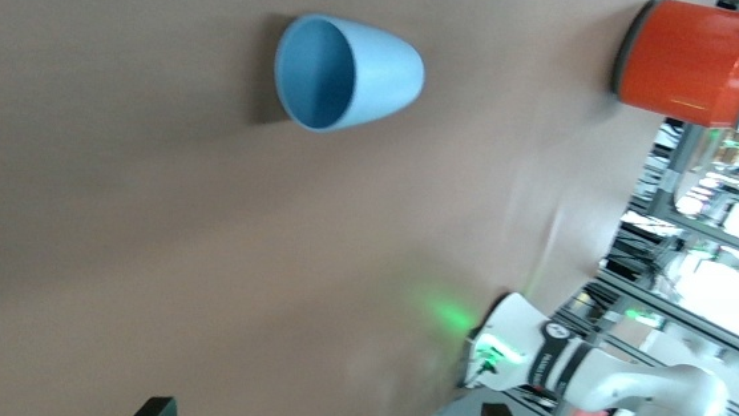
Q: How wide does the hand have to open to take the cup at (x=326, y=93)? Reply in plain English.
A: To grasp the cup at (x=326, y=93), the gripper must open about 6.9 cm.
